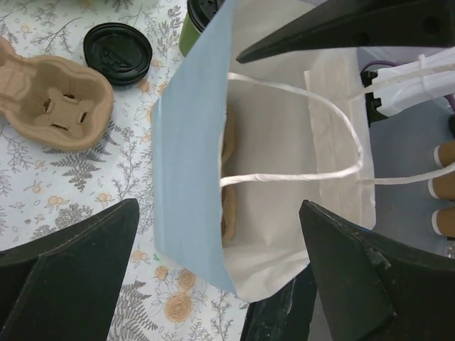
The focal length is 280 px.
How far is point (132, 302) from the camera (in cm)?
38.1
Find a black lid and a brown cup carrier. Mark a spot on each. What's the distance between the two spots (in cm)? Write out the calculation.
Black lid: at (117, 50), depth ≈ 40.4 cm
Brown cup carrier: at (57, 102), depth ≈ 36.2 cm
Gap across the image ≈ 10.8 cm
Depth gap = 40.4 - 36.2 = 4.2 cm
Total distance = √(gap across the image² + depth gap²) = √(10.8² + 4.2²) = 11.6 cm
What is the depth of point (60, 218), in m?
0.362
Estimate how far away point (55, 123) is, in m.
0.354
